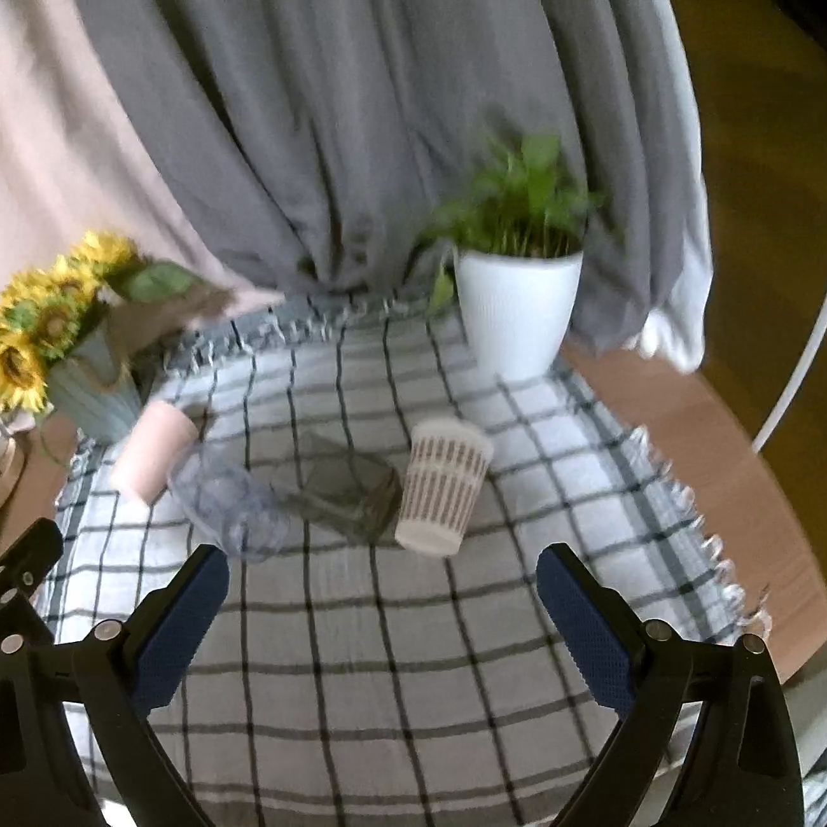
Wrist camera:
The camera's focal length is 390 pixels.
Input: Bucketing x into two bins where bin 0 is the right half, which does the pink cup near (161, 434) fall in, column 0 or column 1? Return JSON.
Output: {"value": "column 1"}
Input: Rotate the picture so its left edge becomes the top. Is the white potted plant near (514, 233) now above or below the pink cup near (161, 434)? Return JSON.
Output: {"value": "below"}
